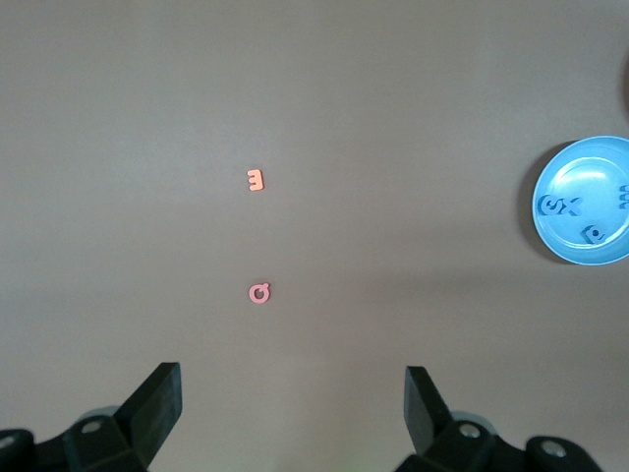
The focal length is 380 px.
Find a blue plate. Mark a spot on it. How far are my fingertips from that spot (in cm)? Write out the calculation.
Where the fingertips would meet: at (293, 384), depth ≈ 16.4 cm
Blue plate: at (582, 189), depth ≈ 59.8 cm
Forward = object depth - fingertip depth = 59.8 - 16.4 = 43.4 cm
Right of the fingertips ≈ 42.9 cm
Down from the fingertips ≈ -14.3 cm
Straight-line distance = sqrt(forward^2 + right^2 + down^2) = sqrt(43.4^2 + 42.9^2 + (-14.3)^2) = 62.7 cm
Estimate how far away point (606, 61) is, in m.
0.575
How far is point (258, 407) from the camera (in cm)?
66.9
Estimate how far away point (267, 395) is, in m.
0.666
